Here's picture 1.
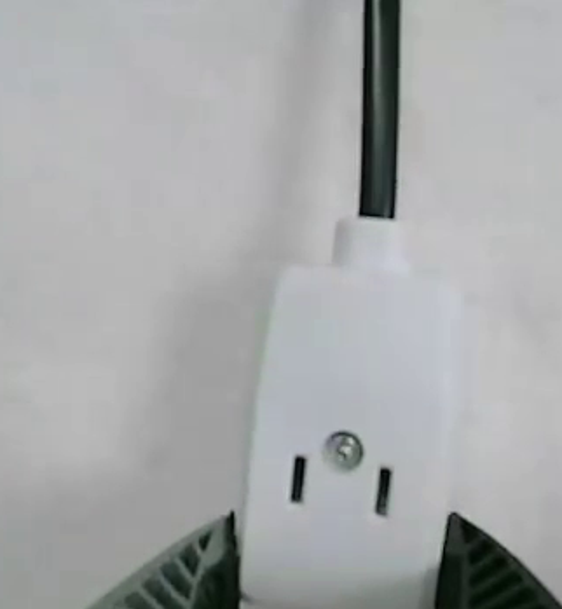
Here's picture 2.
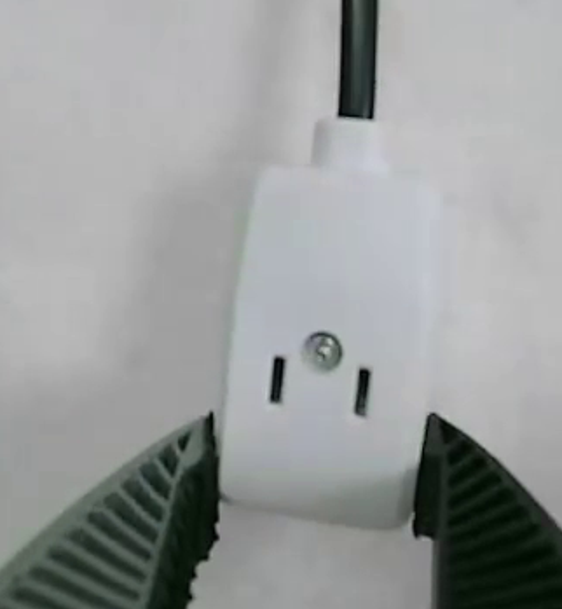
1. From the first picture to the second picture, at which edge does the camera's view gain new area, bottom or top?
Bottom
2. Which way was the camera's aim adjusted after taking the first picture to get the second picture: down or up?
Down
